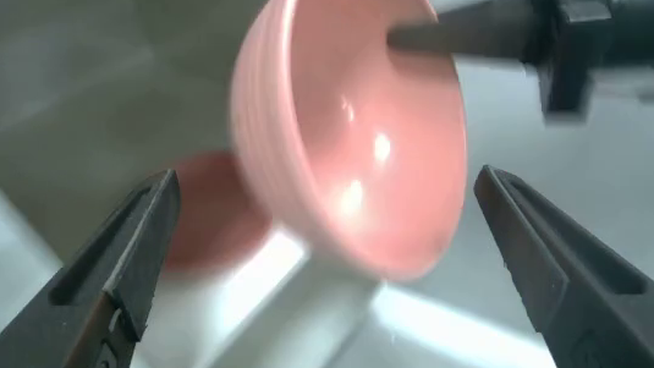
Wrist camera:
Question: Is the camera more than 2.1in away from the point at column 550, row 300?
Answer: Yes.

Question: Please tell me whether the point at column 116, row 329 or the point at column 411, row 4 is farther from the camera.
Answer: The point at column 411, row 4.

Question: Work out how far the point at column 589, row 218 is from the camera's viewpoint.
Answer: 18.9in.

